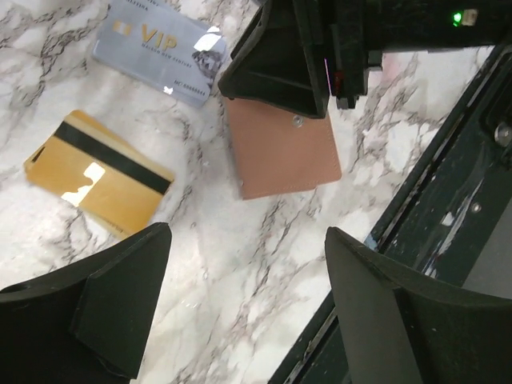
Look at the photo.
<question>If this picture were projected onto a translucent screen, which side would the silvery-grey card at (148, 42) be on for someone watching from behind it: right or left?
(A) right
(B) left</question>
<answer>(A) right</answer>
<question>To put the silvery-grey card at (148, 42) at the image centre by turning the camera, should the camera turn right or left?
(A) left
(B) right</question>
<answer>(A) left</answer>
